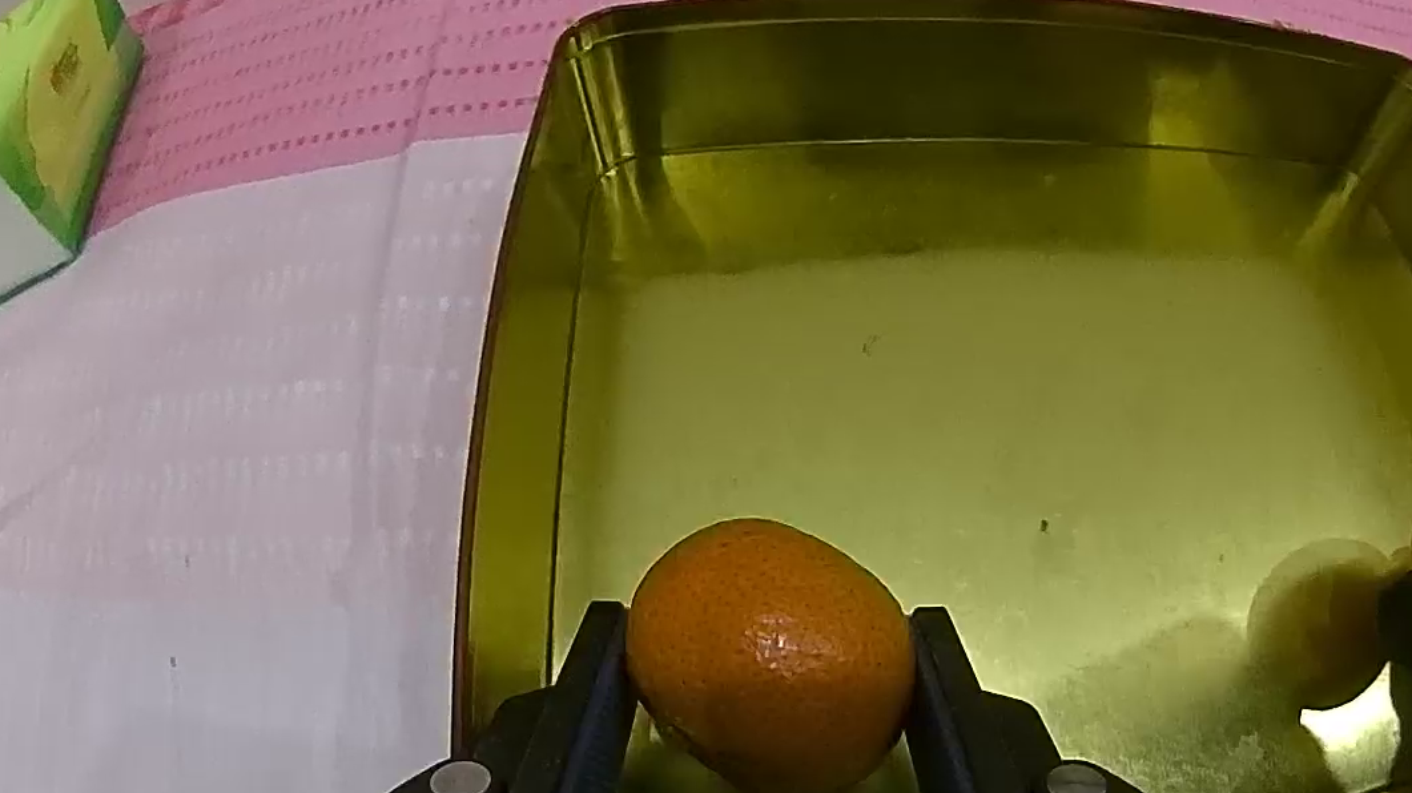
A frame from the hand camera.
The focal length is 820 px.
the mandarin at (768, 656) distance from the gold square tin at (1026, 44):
14.5 cm.
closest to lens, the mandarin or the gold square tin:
The mandarin.
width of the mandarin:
4.1 cm.
